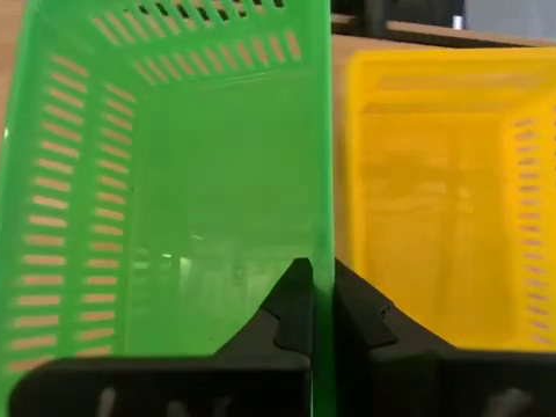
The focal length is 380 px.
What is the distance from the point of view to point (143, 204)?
6.92 inches

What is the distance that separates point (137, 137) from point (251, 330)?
0.475 ft

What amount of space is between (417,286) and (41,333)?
194mm

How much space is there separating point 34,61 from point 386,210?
190 millimetres

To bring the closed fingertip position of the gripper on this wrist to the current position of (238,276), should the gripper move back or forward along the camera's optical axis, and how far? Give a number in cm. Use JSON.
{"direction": "forward", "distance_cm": 5.6}

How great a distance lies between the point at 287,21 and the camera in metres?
0.157

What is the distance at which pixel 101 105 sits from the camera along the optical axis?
0.164 metres

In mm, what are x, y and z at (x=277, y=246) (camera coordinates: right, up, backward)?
(0, -16, -164)

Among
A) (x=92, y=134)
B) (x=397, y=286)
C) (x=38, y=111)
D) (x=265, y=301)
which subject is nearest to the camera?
(x=265, y=301)

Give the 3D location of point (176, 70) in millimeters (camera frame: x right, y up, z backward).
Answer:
(-49, 66, -180)

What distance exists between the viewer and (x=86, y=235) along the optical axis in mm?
153

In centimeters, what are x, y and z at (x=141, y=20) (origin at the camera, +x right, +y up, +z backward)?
(-5.6, 7.8, -15.5)

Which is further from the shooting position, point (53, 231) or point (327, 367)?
point (53, 231)

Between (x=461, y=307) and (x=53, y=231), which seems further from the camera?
(x=461, y=307)

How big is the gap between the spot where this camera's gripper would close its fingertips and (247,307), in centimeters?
6.4

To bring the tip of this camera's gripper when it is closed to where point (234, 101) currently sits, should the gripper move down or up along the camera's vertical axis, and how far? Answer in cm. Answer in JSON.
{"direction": "up", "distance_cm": 7.0}

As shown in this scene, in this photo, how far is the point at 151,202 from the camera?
17.6cm

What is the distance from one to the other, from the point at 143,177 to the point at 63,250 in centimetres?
5.0

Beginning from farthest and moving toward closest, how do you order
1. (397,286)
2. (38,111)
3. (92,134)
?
1. (397,286)
2. (92,134)
3. (38,111)

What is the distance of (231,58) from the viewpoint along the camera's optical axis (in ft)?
0.573

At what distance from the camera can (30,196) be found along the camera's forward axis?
0.131m

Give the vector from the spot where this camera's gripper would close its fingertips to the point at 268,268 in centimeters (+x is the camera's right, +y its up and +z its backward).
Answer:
(-1.6, -0.8, -5.4)

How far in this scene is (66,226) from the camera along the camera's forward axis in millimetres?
145

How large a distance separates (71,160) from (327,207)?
0.367 ft

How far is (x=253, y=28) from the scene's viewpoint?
0.160 metres

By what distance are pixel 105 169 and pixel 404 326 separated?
144 millimetres
